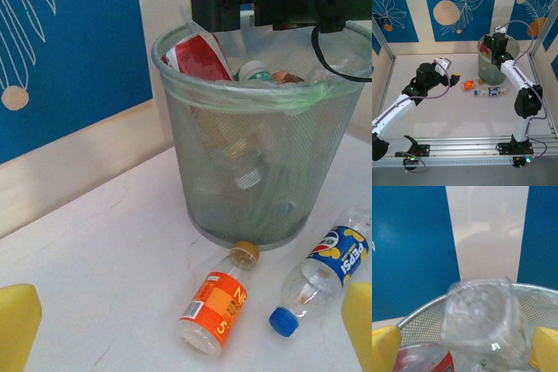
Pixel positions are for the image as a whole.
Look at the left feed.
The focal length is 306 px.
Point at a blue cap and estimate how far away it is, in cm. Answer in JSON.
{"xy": [283, 321], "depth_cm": 35.0}
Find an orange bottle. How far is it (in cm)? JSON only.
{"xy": [218, 306], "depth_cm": 35.1}
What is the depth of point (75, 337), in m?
0.393
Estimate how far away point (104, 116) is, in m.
0.541
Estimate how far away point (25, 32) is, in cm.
40.1
